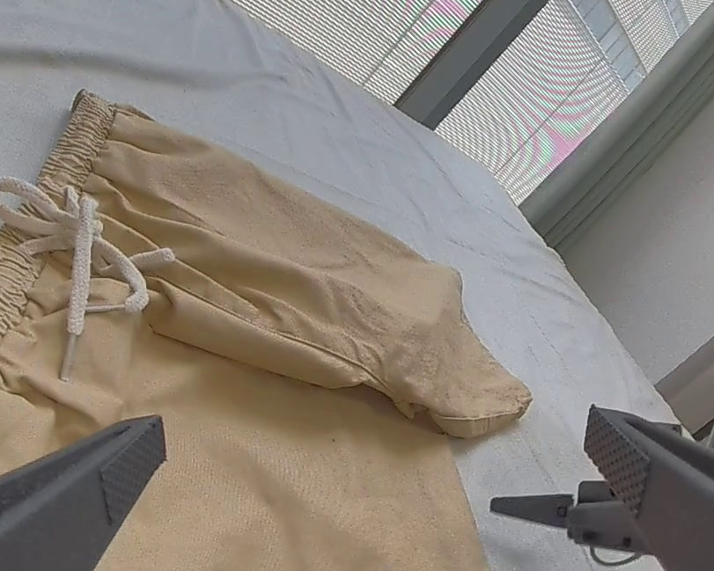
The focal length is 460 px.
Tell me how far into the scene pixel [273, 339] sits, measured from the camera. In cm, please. 26.4 centimetres
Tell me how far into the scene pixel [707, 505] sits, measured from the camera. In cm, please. 5.8 centimetres
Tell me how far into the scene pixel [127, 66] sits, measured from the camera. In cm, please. 39.7 centimetres
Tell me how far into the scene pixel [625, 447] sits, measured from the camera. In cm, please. 8.7 centimetres
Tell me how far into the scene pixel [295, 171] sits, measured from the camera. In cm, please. 50.9 centimetres
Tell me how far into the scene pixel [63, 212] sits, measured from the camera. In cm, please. 20.3 centimetres
